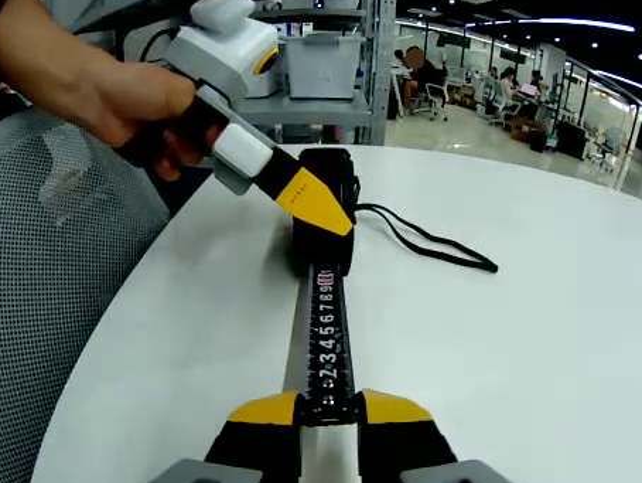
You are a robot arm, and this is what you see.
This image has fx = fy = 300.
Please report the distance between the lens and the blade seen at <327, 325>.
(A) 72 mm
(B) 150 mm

(B)

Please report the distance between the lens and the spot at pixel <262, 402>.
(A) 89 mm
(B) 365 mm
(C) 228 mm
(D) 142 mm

(A)

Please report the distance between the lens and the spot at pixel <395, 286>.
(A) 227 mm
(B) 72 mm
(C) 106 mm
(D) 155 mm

(A)

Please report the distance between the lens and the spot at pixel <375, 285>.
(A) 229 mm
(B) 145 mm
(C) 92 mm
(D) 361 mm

(A)

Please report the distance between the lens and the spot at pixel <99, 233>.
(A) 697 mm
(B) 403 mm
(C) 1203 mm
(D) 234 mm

(D)

